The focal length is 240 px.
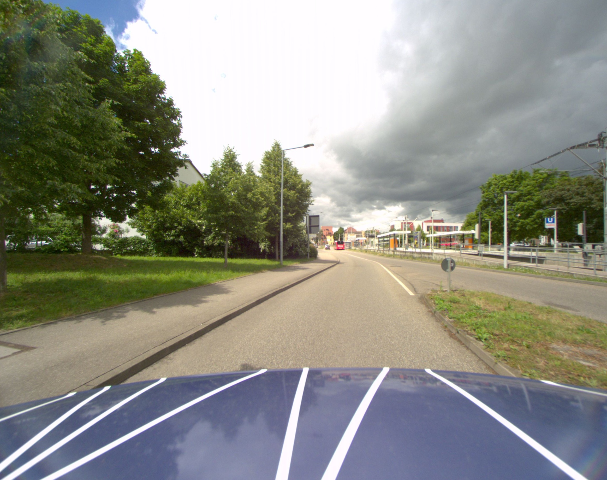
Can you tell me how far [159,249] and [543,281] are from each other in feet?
81.8

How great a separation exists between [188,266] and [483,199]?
44611 millimetres

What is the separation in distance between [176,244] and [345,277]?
16.6 m

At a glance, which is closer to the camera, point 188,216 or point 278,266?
point 278,266

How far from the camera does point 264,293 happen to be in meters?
7.77

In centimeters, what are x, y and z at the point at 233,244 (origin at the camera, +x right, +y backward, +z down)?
(-653, -2214, 47)

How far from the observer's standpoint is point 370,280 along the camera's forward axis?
1087 cm

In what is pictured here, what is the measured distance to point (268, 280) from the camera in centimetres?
1063

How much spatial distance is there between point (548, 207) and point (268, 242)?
3068cm

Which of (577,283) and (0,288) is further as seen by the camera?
(577,283)

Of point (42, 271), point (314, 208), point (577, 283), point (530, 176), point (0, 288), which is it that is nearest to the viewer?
point (0, 288)

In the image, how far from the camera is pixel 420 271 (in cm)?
1412

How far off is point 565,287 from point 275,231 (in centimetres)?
1892

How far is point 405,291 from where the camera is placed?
8.11 metres

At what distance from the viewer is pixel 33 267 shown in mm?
9565

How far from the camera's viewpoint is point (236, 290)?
8.43m

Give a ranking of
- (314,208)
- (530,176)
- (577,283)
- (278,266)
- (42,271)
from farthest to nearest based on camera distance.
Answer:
(530,176), (314,208), (278,266), (42,271), (577,283)

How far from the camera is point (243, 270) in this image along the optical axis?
12807 mm

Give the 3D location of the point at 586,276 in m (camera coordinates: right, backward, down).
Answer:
(10.97, -9.02, 1.41)

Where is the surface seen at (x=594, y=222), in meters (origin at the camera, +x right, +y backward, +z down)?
(28.70, -23.16, -1.73)

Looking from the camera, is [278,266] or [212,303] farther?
[278,266]

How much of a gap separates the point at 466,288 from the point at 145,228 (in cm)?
2426

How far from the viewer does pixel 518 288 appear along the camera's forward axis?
27.2 feet
